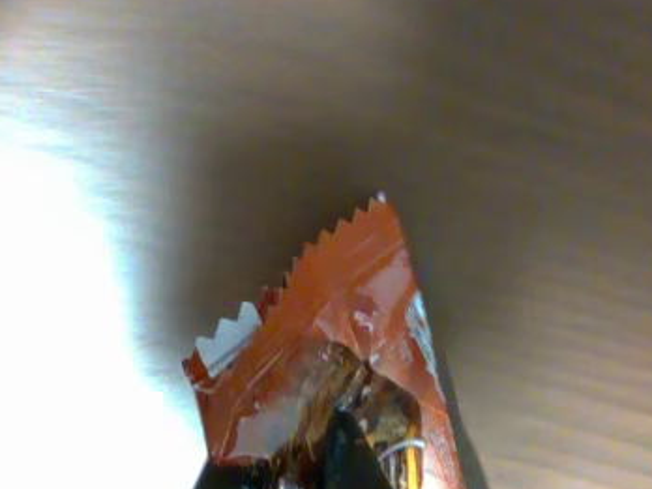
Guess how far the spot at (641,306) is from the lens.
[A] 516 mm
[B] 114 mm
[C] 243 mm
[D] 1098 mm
B
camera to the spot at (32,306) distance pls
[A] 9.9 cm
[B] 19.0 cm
A
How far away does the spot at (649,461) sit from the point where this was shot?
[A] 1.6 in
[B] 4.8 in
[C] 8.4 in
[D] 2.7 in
B
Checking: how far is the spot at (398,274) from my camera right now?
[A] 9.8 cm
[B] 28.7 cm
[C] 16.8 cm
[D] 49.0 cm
A
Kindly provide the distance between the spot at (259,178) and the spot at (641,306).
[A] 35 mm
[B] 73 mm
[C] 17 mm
B
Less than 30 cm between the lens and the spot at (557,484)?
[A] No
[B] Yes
B
